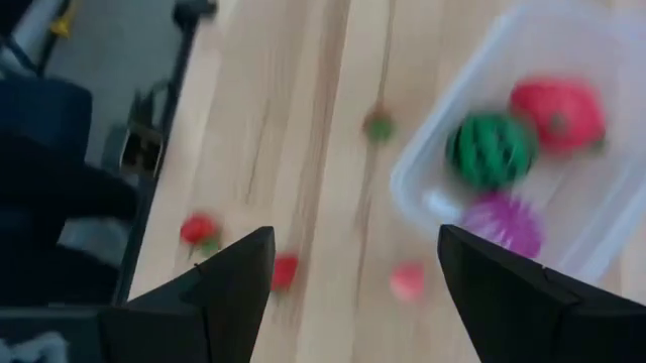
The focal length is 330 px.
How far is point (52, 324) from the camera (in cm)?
3.5
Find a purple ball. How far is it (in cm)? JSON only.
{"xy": [501, 220], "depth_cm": 22.4}
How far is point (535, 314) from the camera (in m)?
0.063
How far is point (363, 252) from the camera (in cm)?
28.4
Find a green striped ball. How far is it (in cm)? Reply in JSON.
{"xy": [492, 146], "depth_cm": 22.0}
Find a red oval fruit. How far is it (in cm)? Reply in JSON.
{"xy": [555, 101], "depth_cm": 22.7}
